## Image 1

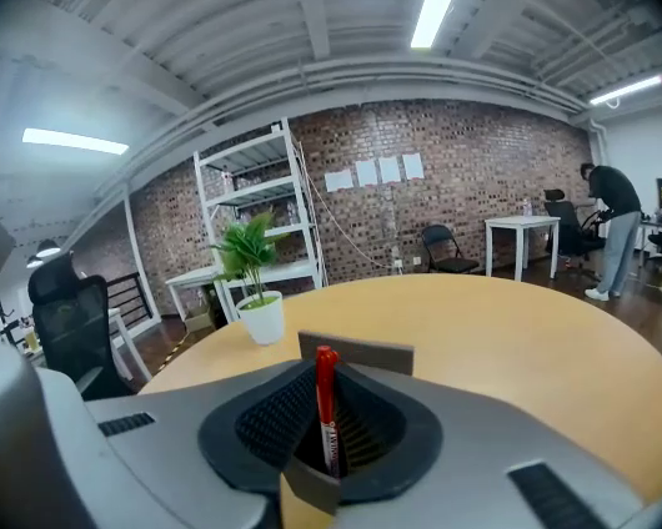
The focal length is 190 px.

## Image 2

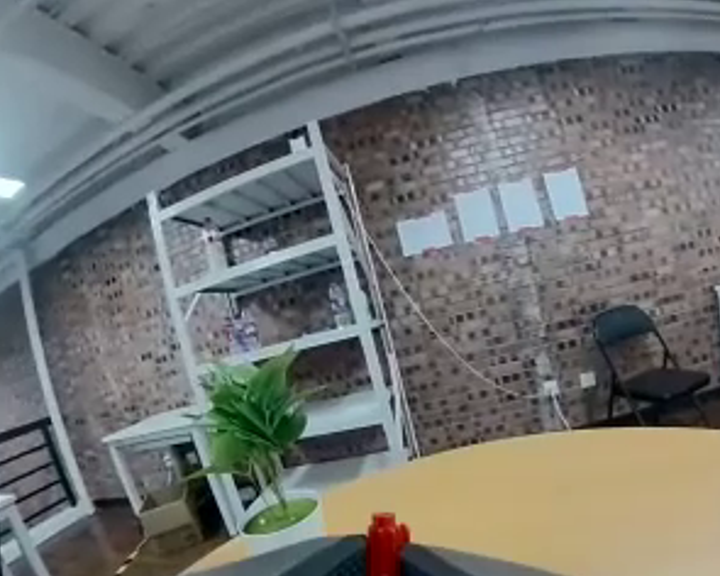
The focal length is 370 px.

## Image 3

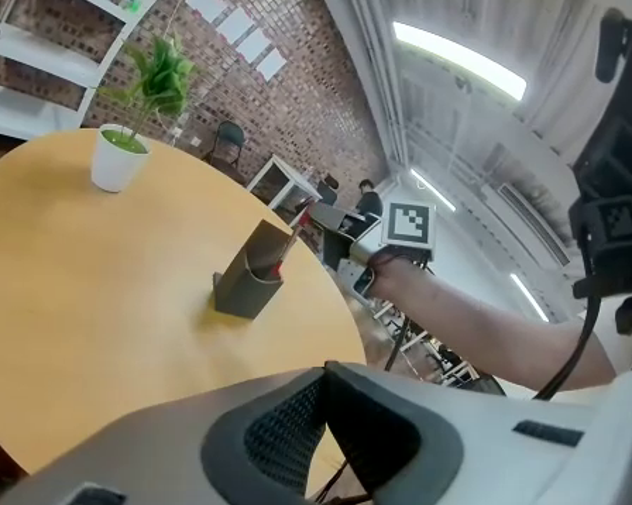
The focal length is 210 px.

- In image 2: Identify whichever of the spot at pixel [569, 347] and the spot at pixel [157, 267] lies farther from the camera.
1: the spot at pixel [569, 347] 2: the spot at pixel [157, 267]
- 2
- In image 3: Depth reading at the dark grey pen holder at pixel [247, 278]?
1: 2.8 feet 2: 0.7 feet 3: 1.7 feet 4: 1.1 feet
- 4
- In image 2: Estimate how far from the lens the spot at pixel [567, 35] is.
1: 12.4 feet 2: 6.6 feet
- 2
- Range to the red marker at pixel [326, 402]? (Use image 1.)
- 0.3 feet
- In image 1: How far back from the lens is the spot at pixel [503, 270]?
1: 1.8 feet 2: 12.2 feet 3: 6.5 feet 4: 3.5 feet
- 3
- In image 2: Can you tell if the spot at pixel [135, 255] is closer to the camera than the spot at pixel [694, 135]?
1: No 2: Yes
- 1
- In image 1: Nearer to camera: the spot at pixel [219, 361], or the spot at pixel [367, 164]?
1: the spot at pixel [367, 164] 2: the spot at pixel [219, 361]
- 2
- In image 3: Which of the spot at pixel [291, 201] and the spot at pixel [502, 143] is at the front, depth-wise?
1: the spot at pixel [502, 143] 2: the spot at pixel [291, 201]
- 1
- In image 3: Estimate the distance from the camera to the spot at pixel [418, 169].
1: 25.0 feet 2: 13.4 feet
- 2
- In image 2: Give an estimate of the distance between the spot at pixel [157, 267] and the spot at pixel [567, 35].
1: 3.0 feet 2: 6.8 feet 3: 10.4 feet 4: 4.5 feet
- 3
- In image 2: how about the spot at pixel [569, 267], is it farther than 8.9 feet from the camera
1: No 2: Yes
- 1
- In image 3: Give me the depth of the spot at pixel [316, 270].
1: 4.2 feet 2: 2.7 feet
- 2
